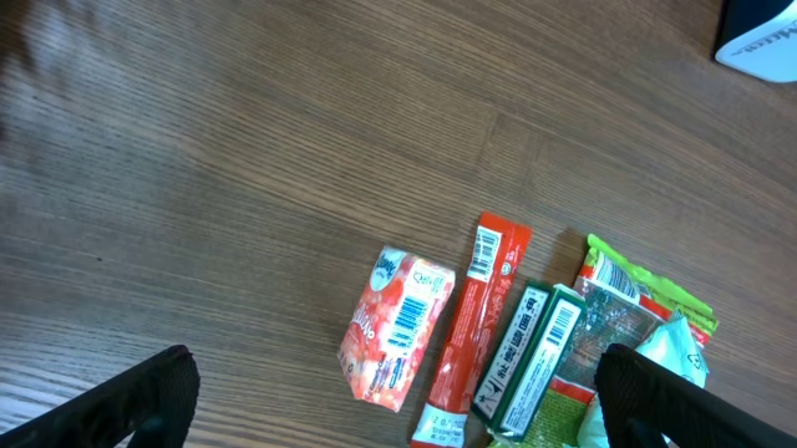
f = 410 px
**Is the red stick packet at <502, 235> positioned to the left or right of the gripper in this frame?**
Right

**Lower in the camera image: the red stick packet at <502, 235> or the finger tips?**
The finger tips

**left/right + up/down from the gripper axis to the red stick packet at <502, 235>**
6.5 cm right, 4.5 cm down

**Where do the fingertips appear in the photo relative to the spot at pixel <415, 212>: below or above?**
Below

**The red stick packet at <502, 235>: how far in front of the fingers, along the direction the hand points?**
15.4 cm

